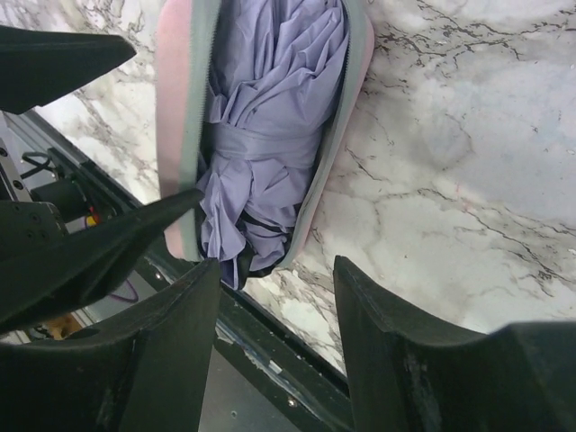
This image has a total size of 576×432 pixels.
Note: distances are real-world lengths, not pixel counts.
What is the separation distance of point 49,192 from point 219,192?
43.3cm

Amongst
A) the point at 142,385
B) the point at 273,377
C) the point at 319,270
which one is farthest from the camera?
the point at 273,377

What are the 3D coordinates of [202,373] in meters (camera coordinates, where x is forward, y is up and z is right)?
(0.116, -0.052, -0.029)

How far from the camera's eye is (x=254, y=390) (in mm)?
446

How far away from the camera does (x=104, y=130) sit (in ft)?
1.355

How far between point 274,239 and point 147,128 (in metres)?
0.212

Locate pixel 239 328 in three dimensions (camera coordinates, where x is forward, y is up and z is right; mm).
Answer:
(406, -127, -58)

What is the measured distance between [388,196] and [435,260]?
0.046m

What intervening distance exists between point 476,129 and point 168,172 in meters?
0.150

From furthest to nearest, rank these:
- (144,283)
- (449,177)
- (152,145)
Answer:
1. (144,283)
2. (152,145)
3. (449,177)

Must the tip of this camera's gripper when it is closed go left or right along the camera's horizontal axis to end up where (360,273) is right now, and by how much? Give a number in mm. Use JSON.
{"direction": "right", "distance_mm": 30}

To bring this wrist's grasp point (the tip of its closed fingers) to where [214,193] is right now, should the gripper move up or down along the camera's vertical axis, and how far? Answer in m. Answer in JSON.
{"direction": "up", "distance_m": 0.032}

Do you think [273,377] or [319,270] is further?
[273,377]

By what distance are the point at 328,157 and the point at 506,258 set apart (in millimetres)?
106

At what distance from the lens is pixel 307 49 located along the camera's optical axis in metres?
0.147

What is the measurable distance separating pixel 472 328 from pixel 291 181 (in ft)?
0.457

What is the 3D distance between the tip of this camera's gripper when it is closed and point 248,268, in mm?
63

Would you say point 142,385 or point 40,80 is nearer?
point 142,385

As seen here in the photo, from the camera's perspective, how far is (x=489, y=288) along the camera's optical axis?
191 mm

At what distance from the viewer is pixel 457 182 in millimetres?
178

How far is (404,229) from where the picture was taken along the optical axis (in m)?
0.210

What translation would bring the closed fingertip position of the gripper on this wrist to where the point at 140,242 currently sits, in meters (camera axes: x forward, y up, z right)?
(0.029, 0.007, -0.069)

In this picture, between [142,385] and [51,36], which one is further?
[51,36]

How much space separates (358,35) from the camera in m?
0.155

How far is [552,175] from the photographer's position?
5.96 inches

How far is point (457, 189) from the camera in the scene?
0.180 meters

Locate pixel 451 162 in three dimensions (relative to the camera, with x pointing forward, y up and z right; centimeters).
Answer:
(17.6, 2.8, 8.1)
